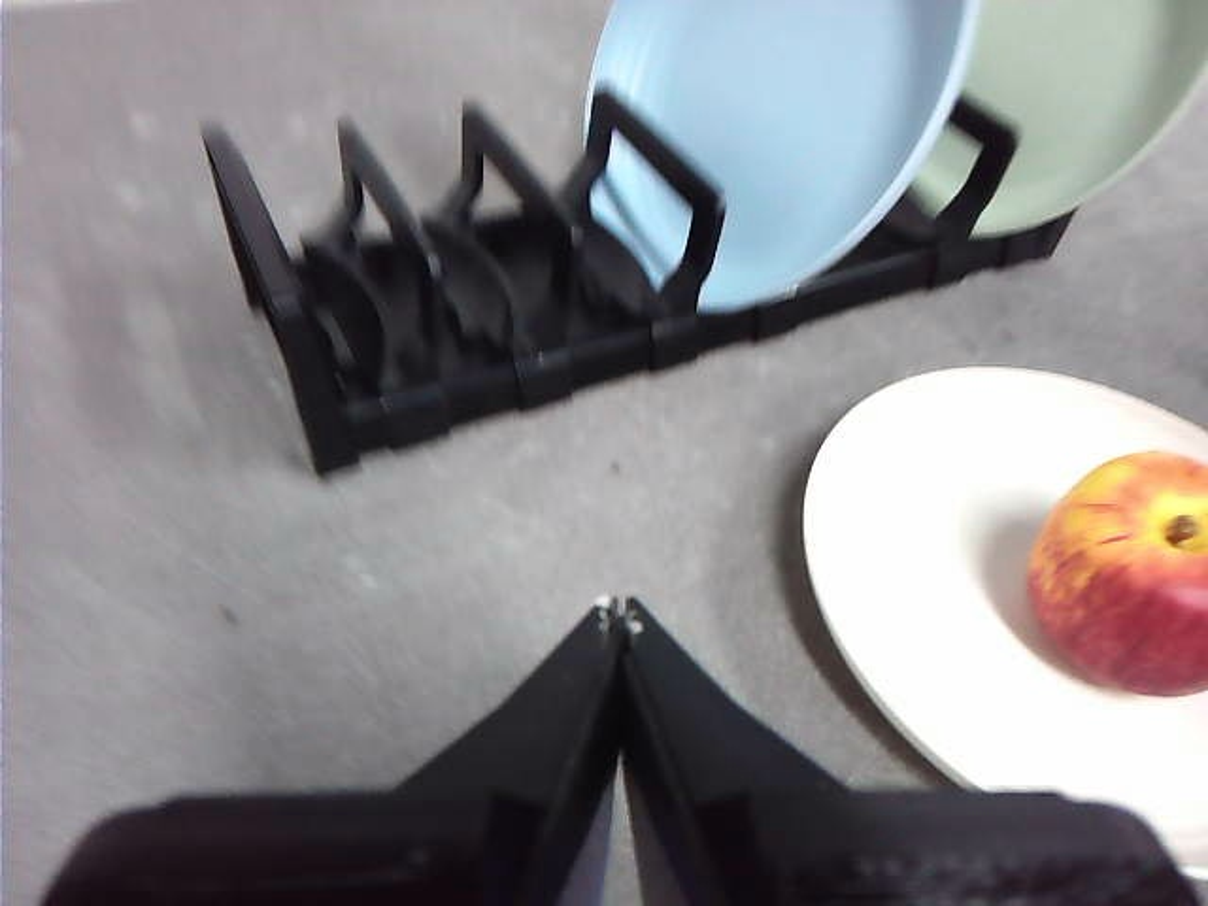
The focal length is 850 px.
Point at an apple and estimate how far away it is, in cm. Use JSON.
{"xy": [1118, 565], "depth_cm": 25.7}
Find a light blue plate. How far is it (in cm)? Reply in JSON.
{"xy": [806, 104], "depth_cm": 36.9}
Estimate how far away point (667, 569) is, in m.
0.31
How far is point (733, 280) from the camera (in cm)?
37.6
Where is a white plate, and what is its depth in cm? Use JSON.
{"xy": [937, 480], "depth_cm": 34.0}
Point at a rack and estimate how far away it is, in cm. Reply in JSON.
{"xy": [463, 316], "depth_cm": 37.5}
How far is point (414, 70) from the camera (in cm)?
57.5
